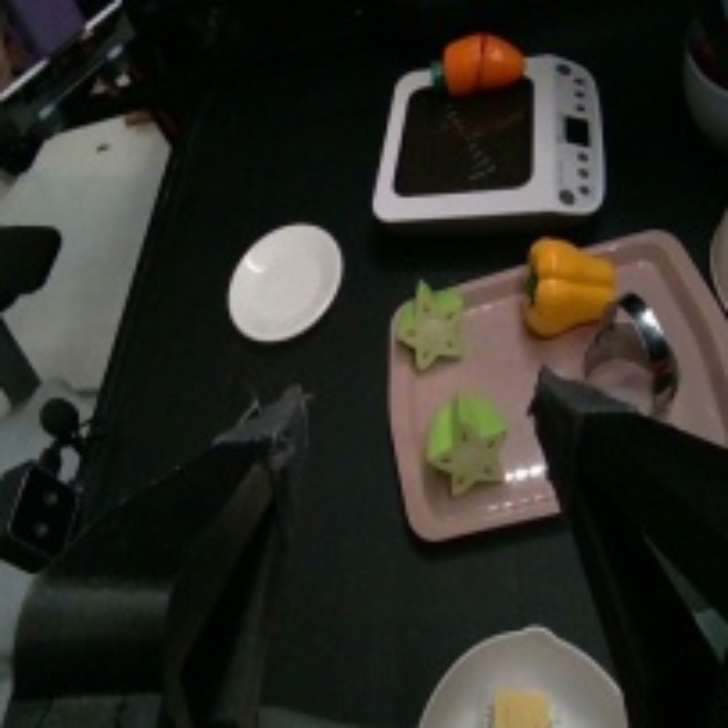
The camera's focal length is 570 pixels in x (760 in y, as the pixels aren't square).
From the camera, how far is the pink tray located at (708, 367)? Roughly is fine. The pink tray located at (708, 367) sits about 37 cm away.
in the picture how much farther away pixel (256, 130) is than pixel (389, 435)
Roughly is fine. Estimated 25 cm.
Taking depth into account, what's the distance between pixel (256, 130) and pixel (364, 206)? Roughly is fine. I'd say 19 cm.
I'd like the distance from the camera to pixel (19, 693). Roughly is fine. 7 cm or so.
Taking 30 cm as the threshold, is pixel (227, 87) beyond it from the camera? Yep.
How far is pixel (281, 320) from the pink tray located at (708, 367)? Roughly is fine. Just about 33 cm.
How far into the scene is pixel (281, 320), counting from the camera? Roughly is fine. 50 cm from the camera.
